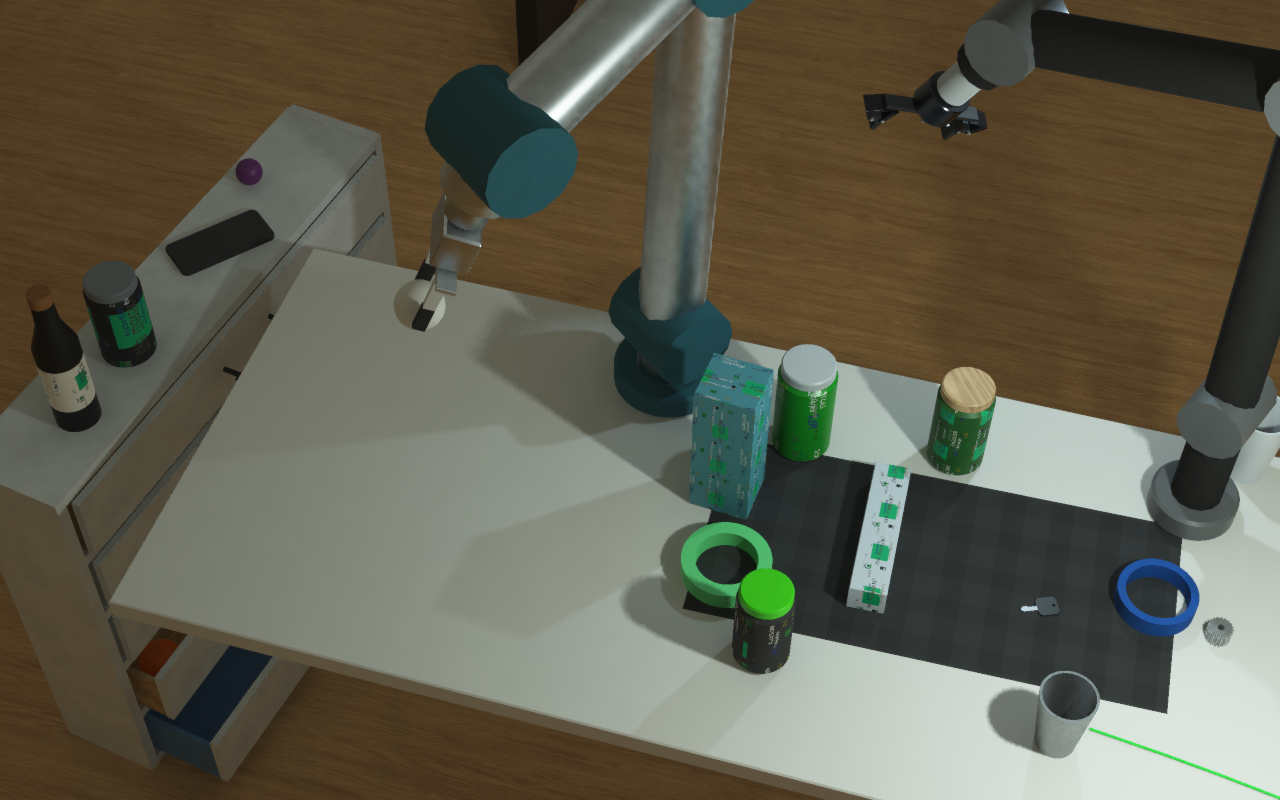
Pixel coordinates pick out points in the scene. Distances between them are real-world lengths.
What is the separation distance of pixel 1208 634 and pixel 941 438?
0.39 metres

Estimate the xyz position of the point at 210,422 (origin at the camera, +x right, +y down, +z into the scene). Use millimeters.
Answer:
(-612, 32, 2675)

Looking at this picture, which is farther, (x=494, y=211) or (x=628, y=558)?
(x=628, y=558)

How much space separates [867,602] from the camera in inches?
86.82

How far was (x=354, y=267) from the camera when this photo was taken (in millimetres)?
2586

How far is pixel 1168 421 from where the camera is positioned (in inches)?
132.40

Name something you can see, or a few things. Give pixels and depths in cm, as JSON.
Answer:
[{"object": "ball", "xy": [413, 302], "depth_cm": 204.5}]

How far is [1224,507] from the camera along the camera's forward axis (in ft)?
7.48

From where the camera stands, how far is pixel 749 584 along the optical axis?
2090 millimetres

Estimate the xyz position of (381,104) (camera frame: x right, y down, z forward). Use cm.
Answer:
(-53.9, -61.6, 391.7)

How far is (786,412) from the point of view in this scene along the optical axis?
7.556 ft

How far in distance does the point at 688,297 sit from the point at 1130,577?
0.63 m

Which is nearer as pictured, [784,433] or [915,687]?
[915,687]

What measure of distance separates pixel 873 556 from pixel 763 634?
20.5 cm

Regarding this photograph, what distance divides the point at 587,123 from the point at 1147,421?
1.29 meters

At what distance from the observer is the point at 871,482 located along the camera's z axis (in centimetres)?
229.6

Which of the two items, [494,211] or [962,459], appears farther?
[962,459]

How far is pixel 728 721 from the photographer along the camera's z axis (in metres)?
2.12
